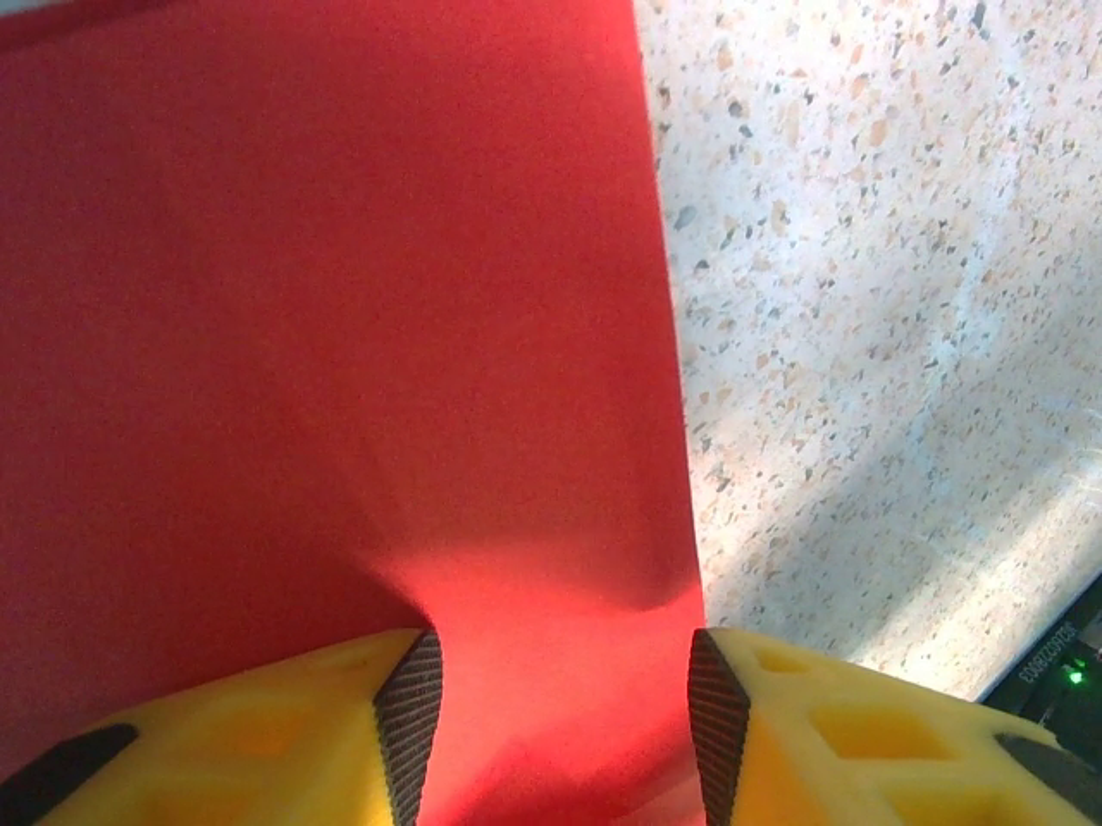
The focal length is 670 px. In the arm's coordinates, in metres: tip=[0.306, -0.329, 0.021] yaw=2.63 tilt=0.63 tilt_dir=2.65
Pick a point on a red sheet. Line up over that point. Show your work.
Red sheet: pixel (338, 369)
Spot straight below the gripper: (531, 627)
Gap right in the picture ≈ -0.021 m
Gap up in the picture ≈ 0.046 m
Picture right, in the arm's axes = (cos(yaw), sin(yaw)) = (cos(2.63), sin(2.63)) = (-0.872, 0.490)
Picture up, in the arm's axes = (-sin(yaw), cos(yaw)) = (-0.490, -0.872)
Move = gap right * picture right + gap up * picture up = -0.021 * (-0.872, 0.490) + 0.046 * (-0.490, -0.872) = (-0.004, -0.050) m
Target = tip + move = (0.306, -0.329) + (-0.004, -0.050) = (0.302, -0.379) m
Length of the move = sqrt((-0.004)^2 + (-0.050)^2) = 0.050 m
Lined up before the move (within 0.02 m)? 0.050 >= 0.02, so no
